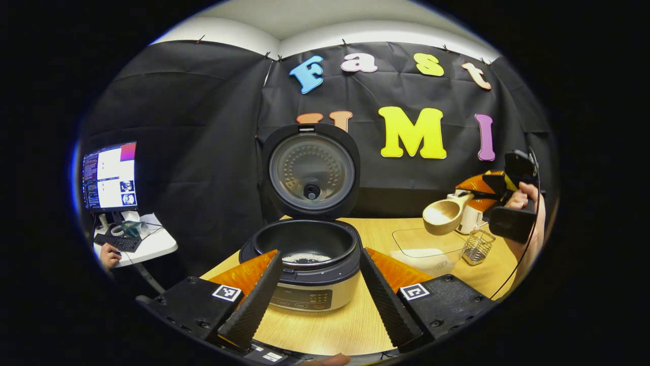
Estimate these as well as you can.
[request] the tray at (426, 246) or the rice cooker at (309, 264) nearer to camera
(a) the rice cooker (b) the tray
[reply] a
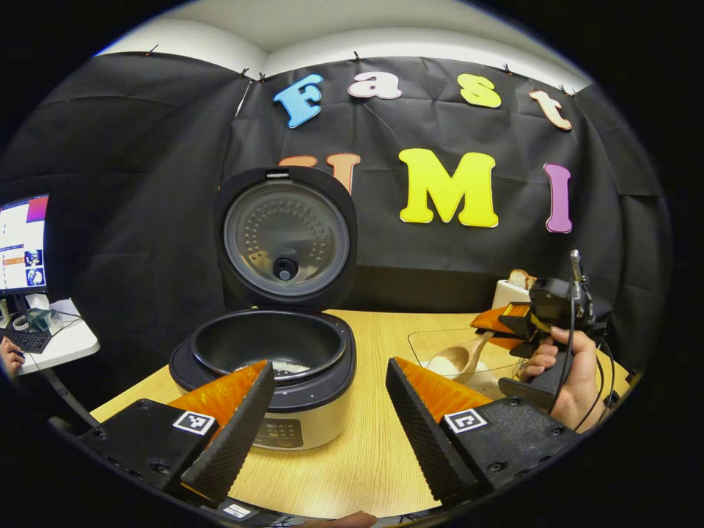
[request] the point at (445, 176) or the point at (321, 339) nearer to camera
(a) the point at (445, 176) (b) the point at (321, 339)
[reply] b
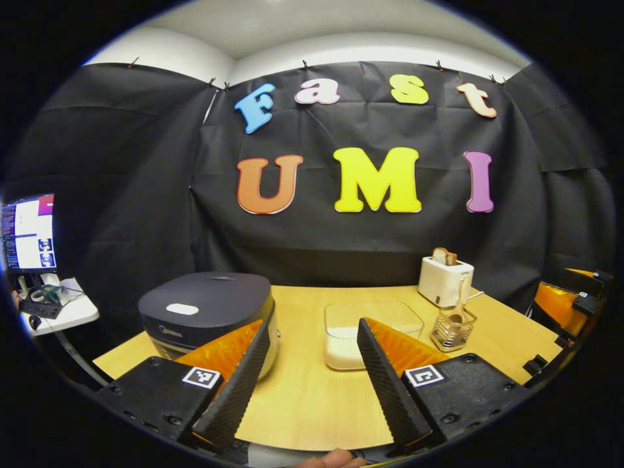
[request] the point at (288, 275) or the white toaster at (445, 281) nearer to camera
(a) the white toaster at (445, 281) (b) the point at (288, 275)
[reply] a
